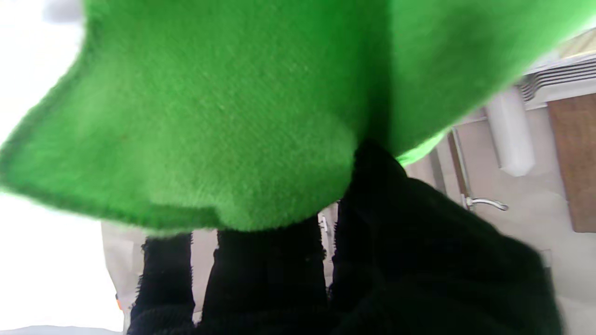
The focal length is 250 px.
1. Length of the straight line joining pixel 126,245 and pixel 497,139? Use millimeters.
730
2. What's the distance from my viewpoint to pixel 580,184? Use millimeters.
442
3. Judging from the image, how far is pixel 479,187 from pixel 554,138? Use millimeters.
154
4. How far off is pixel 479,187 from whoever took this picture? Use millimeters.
467
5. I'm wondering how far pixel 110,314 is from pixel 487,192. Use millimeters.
745
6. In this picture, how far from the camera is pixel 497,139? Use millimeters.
460
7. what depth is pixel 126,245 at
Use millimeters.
497
